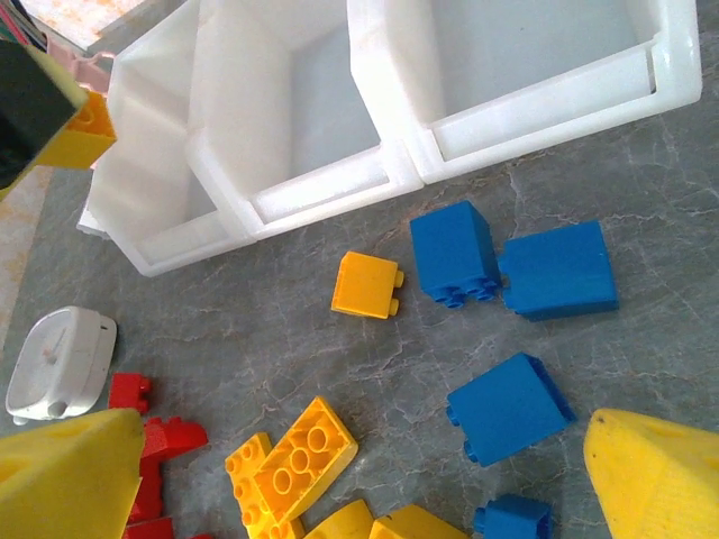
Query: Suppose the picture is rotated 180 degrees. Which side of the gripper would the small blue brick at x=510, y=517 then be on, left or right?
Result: Left
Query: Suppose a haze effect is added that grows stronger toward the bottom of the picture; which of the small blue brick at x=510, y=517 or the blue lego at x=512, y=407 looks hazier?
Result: The small blue brick
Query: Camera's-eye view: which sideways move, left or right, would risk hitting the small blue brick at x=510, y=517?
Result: Right
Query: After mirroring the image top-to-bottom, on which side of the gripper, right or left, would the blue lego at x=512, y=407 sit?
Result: Right
